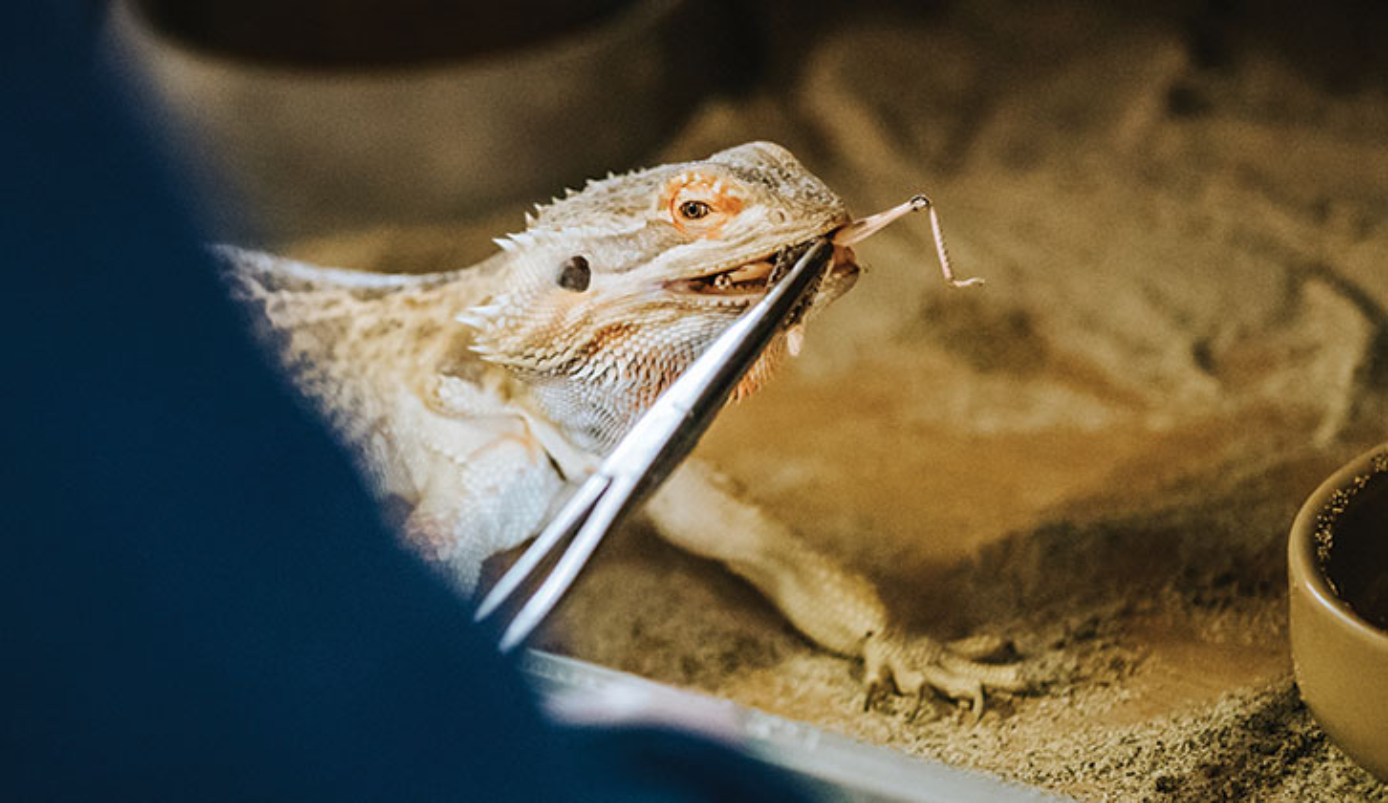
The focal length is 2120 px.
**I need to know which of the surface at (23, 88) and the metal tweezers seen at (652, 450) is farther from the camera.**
The metal tweezers seen at (652, 450)

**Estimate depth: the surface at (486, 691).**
38.5 cm

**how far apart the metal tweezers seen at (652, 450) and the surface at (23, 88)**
16.9 cm

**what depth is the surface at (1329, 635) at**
47.3 cm

